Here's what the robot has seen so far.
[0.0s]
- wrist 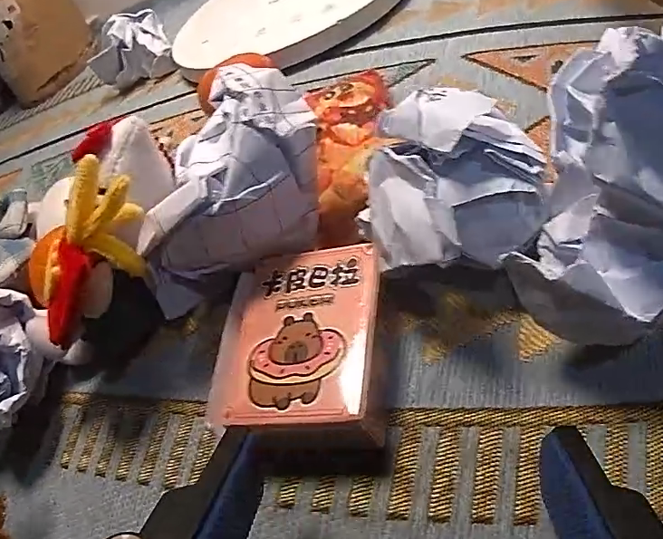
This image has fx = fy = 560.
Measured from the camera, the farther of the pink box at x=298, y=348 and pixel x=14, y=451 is pixel x=14, y=451.
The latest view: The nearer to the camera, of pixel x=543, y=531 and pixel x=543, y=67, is pixel x=543, y=531.
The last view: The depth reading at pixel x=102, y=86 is 39.2 cm.
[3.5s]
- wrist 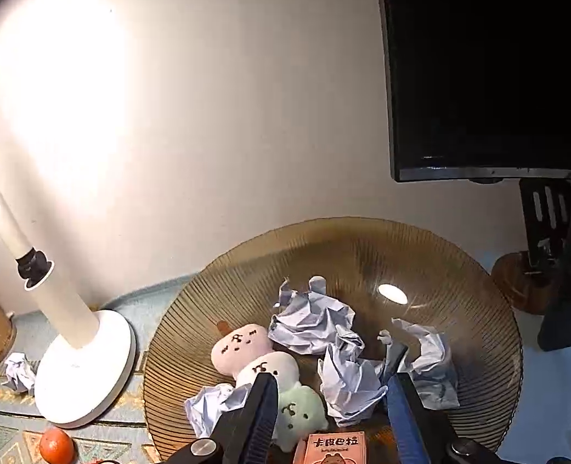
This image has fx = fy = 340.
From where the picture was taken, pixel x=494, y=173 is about 17.5 cm away.
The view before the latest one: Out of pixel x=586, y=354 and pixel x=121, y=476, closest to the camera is pixel x=586, y=354.
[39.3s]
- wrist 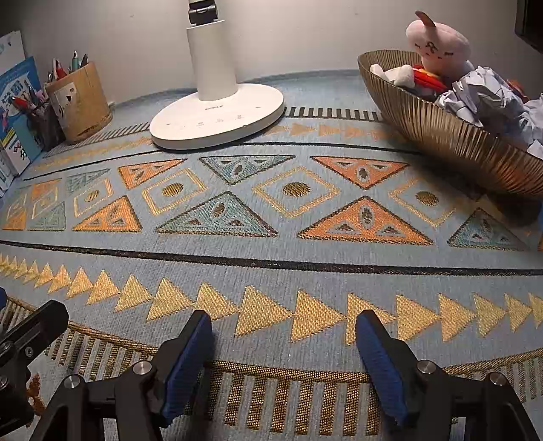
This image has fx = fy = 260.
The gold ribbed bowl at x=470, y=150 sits 12.6 cm from the camera.
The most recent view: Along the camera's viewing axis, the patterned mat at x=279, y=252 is 15.2 cm out.
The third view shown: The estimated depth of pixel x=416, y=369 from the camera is 6.4 cm.
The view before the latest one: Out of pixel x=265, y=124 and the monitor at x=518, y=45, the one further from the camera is pixel x=265, y=124.
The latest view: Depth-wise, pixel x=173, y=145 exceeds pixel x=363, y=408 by 15.1 cm.
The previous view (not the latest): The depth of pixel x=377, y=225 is 30.3 cm.
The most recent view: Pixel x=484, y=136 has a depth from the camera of 10.9 cm.
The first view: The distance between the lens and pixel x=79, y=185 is 14.9 cm.
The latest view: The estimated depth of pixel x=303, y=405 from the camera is 9.3 cm.
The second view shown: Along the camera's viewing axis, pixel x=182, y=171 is 30.8 cm out.
